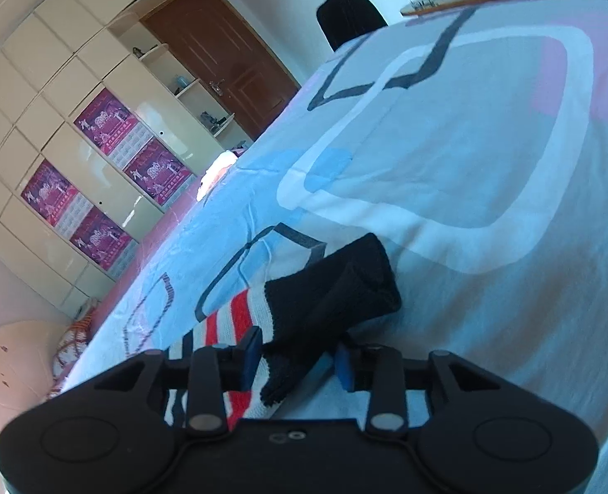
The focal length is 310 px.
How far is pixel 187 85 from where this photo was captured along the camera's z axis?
2.513 metres

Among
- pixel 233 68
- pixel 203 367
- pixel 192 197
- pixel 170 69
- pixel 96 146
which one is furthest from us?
pixel 233 68

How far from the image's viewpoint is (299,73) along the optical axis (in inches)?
123.29

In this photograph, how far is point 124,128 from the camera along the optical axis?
6.885ft

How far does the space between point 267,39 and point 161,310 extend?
3522mm

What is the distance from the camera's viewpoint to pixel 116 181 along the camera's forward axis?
2205 mm

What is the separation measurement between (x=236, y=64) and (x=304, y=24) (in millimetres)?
871

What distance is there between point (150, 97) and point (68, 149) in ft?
2.686

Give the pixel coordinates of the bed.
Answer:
[472,154]

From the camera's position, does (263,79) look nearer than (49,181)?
No

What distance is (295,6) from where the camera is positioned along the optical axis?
2.178 metres

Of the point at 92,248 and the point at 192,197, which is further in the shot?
the point at 92,248

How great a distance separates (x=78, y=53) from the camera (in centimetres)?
163.1

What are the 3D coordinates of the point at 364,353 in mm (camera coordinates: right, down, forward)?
(20, 35, 95)

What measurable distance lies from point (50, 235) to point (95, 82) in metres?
1.342

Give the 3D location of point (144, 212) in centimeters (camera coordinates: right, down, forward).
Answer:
(-137.4, -31.7, 240.4)

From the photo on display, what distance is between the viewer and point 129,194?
2294 millimetres

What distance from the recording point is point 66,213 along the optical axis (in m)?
2.020
